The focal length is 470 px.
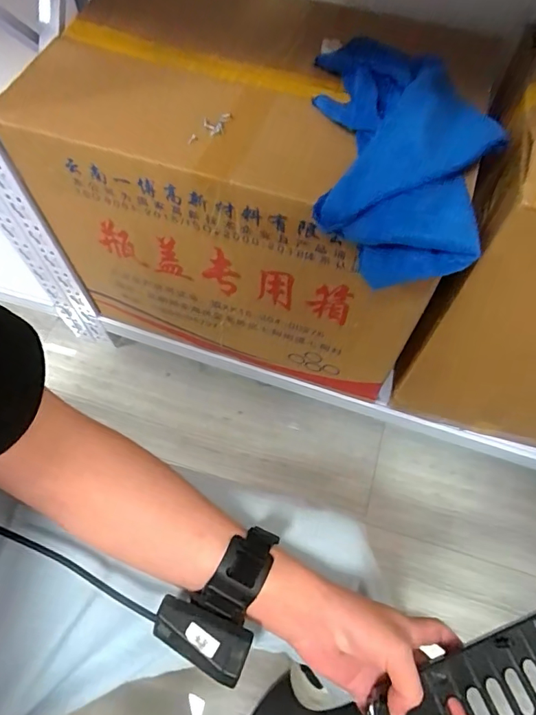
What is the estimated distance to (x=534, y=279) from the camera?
1.698 feet

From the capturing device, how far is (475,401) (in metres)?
0.754

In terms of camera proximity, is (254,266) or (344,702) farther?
(344,702)

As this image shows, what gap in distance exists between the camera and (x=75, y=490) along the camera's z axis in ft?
1.083

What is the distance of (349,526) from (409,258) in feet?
0.871

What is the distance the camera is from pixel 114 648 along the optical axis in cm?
36.7

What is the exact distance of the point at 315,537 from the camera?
0.400m

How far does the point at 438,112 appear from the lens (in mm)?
511

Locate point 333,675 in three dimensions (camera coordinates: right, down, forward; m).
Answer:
(0.050, 0.240, 0.352)

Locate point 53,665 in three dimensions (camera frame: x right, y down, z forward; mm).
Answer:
(-160, 231, 349)

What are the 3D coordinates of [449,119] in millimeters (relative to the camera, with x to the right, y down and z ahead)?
(198, -259, 509)

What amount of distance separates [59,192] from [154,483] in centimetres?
48.1

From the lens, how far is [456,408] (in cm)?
79.0

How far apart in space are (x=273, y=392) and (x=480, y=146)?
661mm

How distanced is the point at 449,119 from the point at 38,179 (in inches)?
20.70

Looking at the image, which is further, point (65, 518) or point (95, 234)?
point (95, 234)

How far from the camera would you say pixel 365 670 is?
1.140 feet

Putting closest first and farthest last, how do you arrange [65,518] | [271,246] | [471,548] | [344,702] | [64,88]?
[65,518] → [271,246] → [64,88] → [344,702] → [471,548]

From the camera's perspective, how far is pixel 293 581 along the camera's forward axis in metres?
0.350

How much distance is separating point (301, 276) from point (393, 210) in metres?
0.172

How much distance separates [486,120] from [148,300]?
563mm

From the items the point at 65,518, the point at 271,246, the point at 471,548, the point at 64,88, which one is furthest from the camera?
the point at 471,548

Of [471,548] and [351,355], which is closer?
[351,355]
